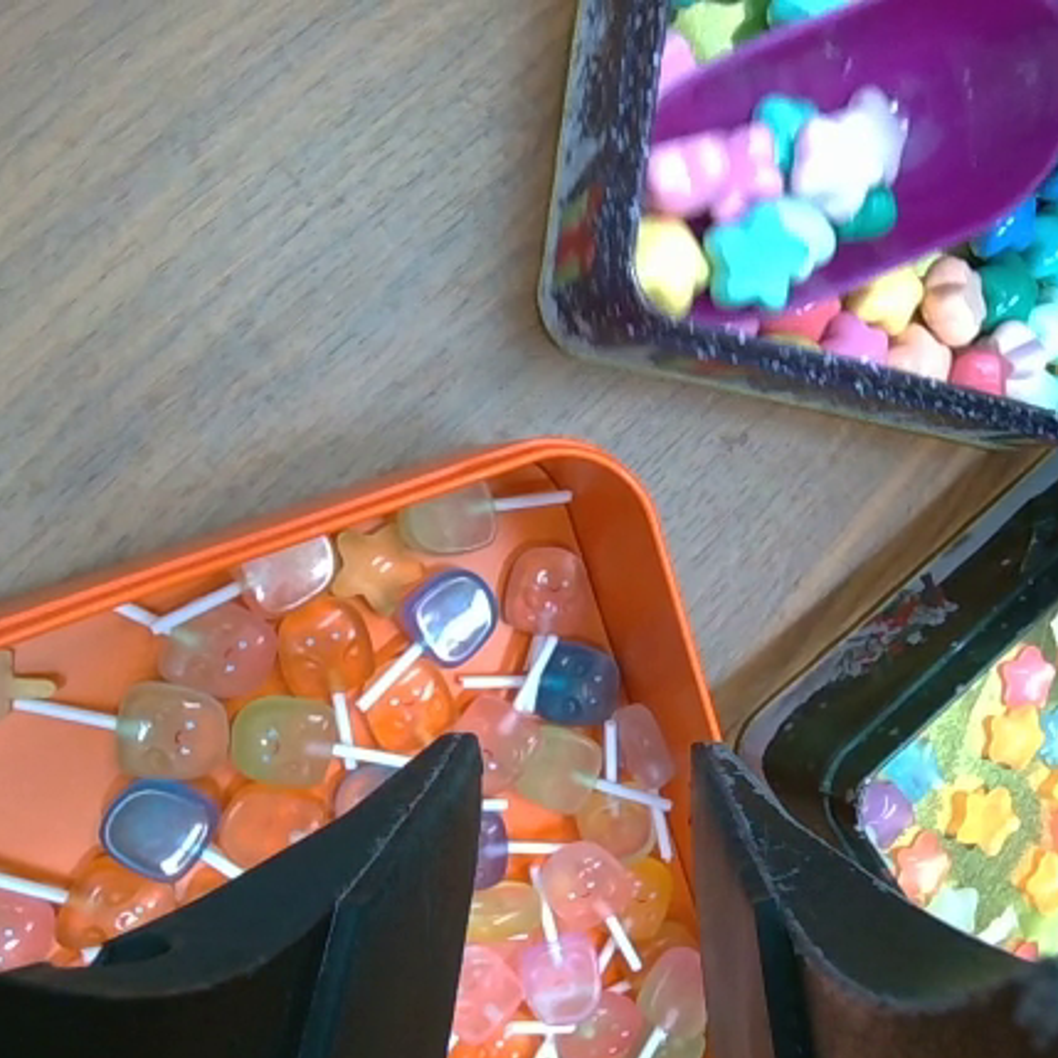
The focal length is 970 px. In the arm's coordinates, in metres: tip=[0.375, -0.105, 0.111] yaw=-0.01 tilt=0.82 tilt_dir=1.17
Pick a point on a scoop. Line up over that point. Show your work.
Scoop: at (992, 80)
Where the gripper would land: (460, 667)
Error right in the image ~ 0.122 m
Error up in the image ~ 0.140 m
Image right, in the arm's axes = (cos(yaw), sin(yaw)) = (cos(-0.01), sin(-0.01)) = (1.000, -0.010)
Image up, in the arm's axes = (-sin(yaw), cos(yaw)) = (0.010, 1.000)
Move = error right * image right + error up * image up = 0.122 * (1.000, -0.010) + 0.140 * (0.010, 1.000) = (0.123, 0.139) m
Goal = tip + move = (0.375, -0.105) + (0.123, 0.139) = (0.498, 0.034) m
Length of the move = sqrt(0.123**2 + 0.139**2) = 0.186 m
Lined up before the move (within 0.02 m)? 0.186 >= 0.02, so no
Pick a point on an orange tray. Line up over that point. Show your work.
Orange tray: at (33, 778)
Where the gripper would land: (460, 667)
Error right in the image ~ -0.091 m
Error up in the image ~ -0.019 m
Image right, in the arm's axes = (cos(yaw), sin(yaw)) = (cos(-0.01), sin(-0.01)) = (1.000, -0.010)
Image up, in the arm's axes = (-sin(yaw), cos(yaw)) = (0.010, 1.000)
Move = error right * image right + error up * image up = -0.091 * (1.000, -0.010) + (-0.019) * (0.010, 1.000) = (-0.091, -0.018) m
Goal = tip + move = (0.375, -0.105) + (-0.091, -0.018) = (0.284, -0.123) m
Length of the move = sqrt((-0.091)**2 + (-0.018)**2) = 0.093 m
Lined up before the move (within 0.02 m)? 0.093 >= 0.02, so no
